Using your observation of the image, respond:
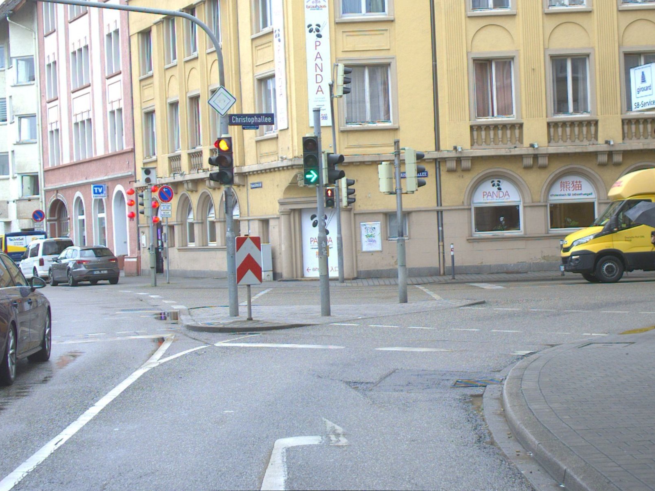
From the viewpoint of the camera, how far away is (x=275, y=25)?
45.6 m

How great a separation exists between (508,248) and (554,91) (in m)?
4.95

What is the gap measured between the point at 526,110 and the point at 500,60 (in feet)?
5.66

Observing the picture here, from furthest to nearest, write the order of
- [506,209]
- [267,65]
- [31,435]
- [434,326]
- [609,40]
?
[506,209] > [267,65] > [609,40] > [434,326] > [31,435]

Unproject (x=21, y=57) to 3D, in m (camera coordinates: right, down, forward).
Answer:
(-17.00, -10.39, 77.84)

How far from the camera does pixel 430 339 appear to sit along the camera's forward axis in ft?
64.7

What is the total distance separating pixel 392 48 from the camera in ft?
140

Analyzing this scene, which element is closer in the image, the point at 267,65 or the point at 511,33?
the point at 511,33

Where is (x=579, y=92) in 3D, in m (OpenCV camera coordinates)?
(8.66, -5.23, 48.22)

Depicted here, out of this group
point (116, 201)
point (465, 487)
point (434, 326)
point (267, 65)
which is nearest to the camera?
point (465, 487)

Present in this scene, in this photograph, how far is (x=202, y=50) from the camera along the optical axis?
167 feet

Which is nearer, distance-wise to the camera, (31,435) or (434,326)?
(31,435)

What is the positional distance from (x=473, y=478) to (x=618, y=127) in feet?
116

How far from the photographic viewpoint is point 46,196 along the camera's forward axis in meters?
72.6

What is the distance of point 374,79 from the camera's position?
43455 millimetres

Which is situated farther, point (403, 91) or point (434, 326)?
point (403, 91)

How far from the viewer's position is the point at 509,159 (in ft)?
141

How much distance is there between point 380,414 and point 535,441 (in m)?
1.98

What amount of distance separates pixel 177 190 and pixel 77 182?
71.7 feet

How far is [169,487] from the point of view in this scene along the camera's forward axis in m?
8.45

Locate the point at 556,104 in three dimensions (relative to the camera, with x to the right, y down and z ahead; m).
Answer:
(6.94, -4.23, 42.54)

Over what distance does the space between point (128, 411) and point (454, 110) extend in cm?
3190

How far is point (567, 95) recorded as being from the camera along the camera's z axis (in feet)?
141
